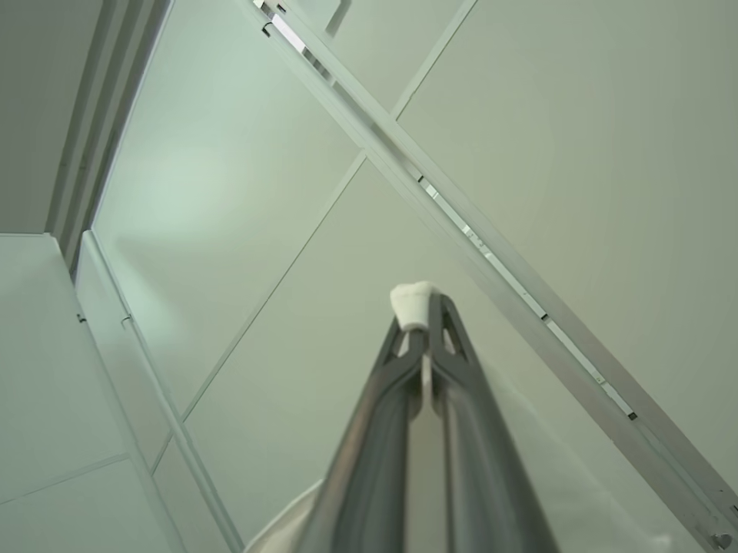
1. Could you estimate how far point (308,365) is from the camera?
Point (308,365) sits about 80.7 cm away.
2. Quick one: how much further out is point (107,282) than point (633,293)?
It's 75.9 cm deeper.
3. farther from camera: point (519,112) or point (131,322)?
Point (131,322), I'd say.
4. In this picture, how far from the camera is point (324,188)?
74.1 cm or so.
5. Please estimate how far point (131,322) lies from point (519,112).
roughly 118.0 cm
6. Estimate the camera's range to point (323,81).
I'd say 72.5 cm.
